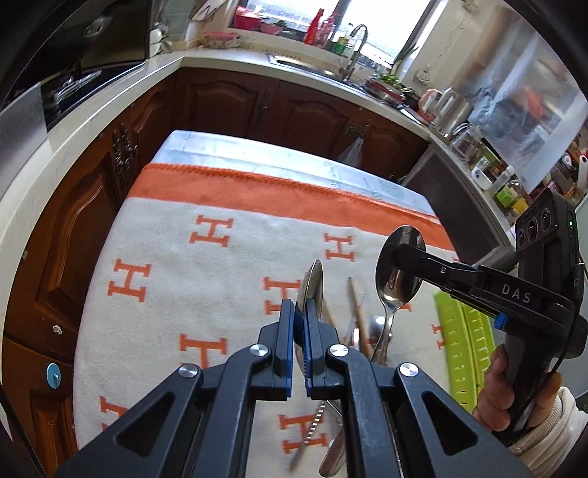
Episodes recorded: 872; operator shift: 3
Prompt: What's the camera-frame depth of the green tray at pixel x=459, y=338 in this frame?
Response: about 260 millimetres

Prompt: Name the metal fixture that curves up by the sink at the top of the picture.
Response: It is a faucet.

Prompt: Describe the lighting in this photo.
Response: Bright daylight comes in through the window at the top, lighting the counters and the cloth.

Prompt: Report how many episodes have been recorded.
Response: 872 episodes have been recorded.

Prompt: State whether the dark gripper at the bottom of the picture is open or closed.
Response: The gripper looks closed or nearly closed, with its two fingers side by side around a utensil.

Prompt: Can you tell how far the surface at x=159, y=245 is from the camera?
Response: about 228 millimetres

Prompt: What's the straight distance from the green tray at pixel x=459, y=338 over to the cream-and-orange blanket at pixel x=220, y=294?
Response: about 346 millimetres

